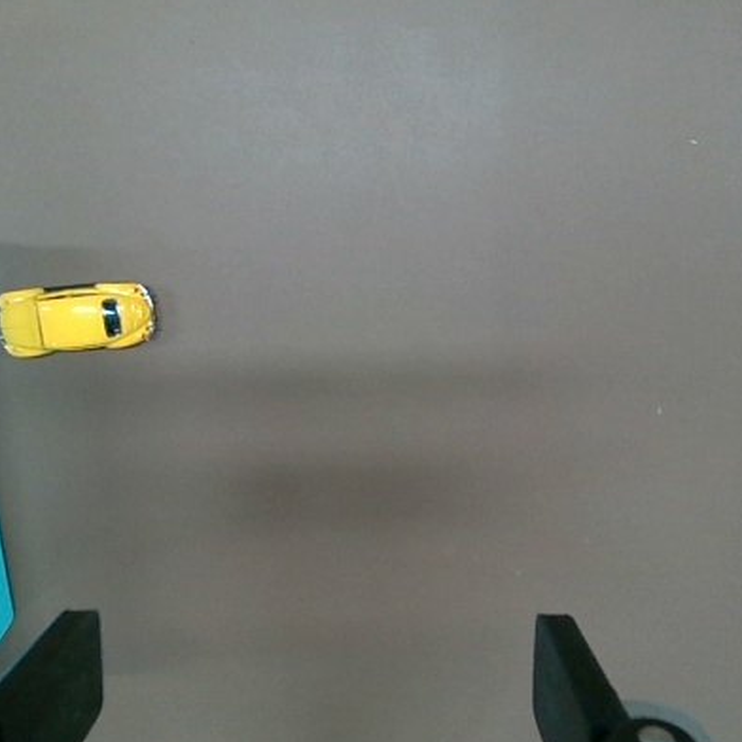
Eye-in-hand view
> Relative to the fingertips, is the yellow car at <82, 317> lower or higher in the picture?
higher
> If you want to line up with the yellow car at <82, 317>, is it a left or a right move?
left
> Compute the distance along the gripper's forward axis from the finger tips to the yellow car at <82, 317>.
341 mm
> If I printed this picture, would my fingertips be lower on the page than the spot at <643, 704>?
no
